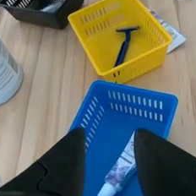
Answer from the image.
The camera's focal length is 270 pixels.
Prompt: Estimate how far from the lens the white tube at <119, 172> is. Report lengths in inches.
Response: 12.9 inches

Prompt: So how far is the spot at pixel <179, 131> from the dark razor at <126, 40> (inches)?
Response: 7.0 inches

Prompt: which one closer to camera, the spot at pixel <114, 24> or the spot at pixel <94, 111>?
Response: the spot at pixel <94, 111>

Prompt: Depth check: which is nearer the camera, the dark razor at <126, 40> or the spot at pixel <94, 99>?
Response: the spot at pixel <94, 99>

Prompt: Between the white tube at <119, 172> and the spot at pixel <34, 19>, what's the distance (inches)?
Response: 14.1 inches

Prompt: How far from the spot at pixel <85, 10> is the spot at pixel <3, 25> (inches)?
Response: 9.0 inches

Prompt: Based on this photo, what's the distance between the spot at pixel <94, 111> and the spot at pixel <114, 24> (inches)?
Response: 7.6 inches

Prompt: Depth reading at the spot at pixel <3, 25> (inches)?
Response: 23.2 inches

